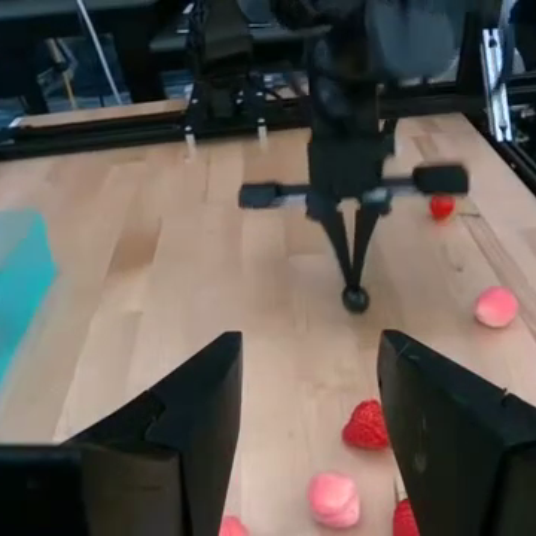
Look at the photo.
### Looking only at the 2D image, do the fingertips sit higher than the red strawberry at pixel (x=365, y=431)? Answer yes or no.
yes

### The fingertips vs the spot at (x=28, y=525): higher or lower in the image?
higher

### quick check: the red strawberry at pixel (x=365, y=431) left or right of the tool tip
right

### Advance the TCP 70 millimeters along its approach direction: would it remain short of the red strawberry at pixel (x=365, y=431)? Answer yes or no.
yes

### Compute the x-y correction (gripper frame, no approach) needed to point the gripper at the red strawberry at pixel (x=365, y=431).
right: 48 millimeters, down: 137 millimeters

